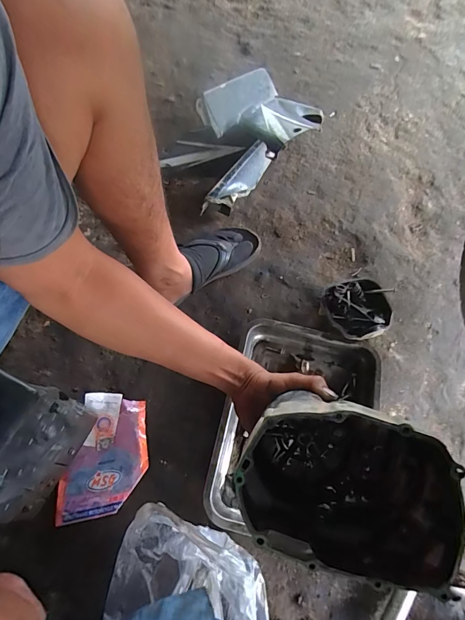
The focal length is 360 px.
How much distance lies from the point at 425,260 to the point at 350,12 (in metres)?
0.96

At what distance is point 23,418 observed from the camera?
19.13 inches

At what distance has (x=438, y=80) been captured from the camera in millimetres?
1022

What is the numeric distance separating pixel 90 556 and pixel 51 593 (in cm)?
6.8

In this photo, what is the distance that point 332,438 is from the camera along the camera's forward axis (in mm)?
467

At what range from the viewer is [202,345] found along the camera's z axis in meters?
0.48

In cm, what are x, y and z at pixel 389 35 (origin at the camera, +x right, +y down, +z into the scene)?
(48.5, -84.8, 110.2)

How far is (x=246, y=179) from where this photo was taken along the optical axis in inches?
31.53

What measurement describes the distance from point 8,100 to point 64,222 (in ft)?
0.36

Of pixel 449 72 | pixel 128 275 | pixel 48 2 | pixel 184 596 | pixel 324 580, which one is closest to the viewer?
pixel 48 2

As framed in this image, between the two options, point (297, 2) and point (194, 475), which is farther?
point (297, 2)

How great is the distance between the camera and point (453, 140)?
0.95m

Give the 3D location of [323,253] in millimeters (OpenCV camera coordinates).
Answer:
(207, -130, 812)

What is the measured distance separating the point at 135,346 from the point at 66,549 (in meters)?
0.39

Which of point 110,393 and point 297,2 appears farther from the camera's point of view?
point 297,2

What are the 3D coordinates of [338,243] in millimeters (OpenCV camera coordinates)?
(244, -153, 818)

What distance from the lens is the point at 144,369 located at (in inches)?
27.04

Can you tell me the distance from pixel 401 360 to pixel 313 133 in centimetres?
60.8

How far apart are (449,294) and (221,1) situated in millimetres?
1166

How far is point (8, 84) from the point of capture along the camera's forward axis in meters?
0.22

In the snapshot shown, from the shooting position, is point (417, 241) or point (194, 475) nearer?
point (194, 475)

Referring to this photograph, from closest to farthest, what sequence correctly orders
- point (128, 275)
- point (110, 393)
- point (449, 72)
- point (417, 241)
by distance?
point (128, 275) < point (110, 393) < point (417, 241) < point (449, 72)

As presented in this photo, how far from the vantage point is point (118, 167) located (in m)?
0.38
